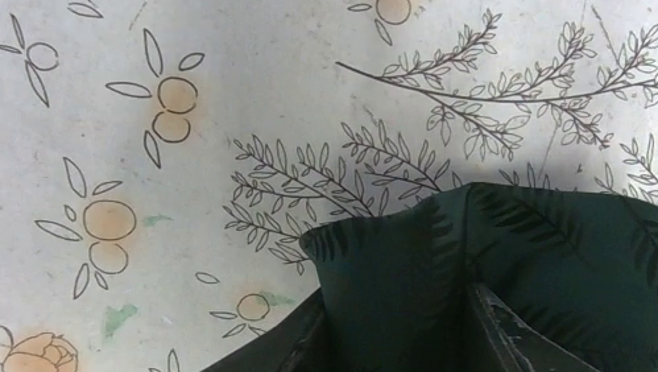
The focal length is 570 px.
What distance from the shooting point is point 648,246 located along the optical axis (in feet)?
0.394

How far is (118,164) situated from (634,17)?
0.141 metres

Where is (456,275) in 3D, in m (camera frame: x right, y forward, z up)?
(0.031, 0.132, -0.021)

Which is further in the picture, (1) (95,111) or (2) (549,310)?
(1) (95,111)

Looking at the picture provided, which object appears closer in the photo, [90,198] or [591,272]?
[591,272]

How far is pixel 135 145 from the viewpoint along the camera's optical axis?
151mm

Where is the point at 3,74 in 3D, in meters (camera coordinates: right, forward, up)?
(-0.077, 0.148, 0.026)

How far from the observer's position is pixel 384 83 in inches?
5.87

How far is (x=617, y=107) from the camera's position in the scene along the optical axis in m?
0.151

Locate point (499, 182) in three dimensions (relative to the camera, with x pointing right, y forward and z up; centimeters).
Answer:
(4.7, 15.3, 0.1)

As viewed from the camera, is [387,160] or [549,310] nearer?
[549,310]

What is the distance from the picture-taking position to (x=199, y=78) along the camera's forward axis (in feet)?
0.488

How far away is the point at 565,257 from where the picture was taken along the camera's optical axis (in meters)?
0.126

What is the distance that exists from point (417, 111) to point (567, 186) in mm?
48

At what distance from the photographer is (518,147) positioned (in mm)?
152

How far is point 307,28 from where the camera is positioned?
14.7 centimetres

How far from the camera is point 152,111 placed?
0.150m

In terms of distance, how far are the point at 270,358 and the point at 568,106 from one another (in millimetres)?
106

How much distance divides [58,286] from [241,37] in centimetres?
8.0

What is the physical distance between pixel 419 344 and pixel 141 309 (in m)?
0.078
